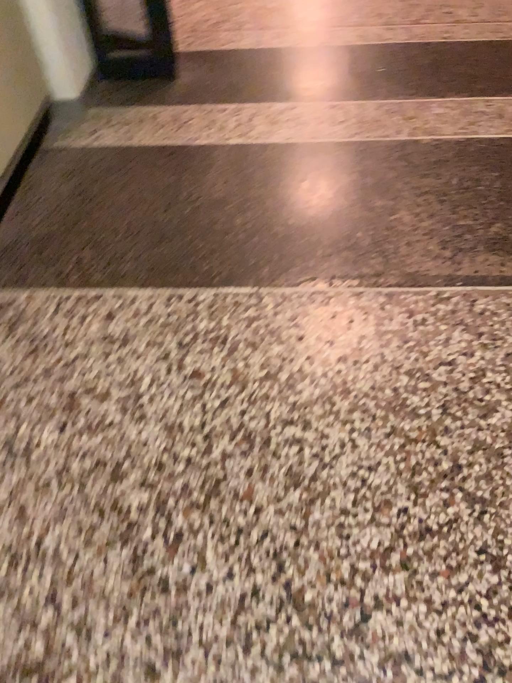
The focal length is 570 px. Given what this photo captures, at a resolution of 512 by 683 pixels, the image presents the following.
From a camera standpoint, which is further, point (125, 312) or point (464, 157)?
point (464, 157)

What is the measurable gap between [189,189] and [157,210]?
148mm

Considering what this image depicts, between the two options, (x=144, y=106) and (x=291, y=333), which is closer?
(x=291, y=333)

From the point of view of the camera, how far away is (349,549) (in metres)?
1.15

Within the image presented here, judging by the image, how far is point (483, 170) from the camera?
194 cm

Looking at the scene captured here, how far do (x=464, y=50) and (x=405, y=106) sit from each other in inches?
23.4

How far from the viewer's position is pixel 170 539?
1178 millimetres

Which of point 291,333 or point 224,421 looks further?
point 291,333

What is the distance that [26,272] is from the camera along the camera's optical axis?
1.73 metres

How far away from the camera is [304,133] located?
215 cm

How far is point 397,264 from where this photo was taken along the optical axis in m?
1.65

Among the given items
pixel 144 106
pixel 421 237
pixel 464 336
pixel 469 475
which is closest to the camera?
pixel 469 475

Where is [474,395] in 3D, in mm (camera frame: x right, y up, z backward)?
(526, -145, -1356)

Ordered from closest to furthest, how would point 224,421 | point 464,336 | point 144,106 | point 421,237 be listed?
point 224,421 < point 464,336 < point 421,237 < point 144,106

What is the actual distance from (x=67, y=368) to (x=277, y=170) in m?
1.02

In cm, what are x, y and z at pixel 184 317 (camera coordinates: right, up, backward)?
(-20, 5, -157)

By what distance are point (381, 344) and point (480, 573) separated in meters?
0.58

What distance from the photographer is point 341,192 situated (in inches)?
74.4

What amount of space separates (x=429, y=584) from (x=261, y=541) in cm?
34

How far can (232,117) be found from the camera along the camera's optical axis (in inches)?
88.7

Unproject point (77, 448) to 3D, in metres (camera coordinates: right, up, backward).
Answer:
(-0.42, -0.27, -1.33)

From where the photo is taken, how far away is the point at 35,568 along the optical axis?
116 centimetres

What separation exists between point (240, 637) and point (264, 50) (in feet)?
8.11
